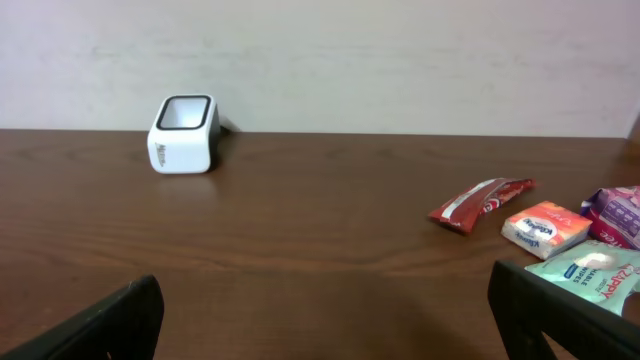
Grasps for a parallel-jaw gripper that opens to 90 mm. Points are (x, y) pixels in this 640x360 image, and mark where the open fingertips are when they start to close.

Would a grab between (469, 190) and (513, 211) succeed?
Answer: Yes

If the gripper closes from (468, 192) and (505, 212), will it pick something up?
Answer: Yes

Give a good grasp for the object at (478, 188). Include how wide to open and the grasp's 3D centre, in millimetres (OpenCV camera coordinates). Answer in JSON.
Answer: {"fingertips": [[459, 188], [509, 221]], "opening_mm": 78, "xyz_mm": [209, 32, 409]}

